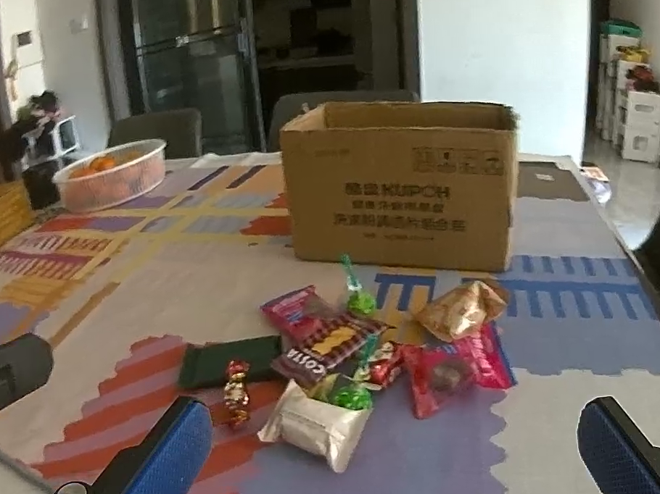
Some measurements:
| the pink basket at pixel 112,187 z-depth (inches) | 27.7 |
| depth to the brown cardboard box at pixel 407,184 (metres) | 0.420 |
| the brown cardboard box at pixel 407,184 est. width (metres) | 0.228 |
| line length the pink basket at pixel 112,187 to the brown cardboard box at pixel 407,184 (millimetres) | 609 |
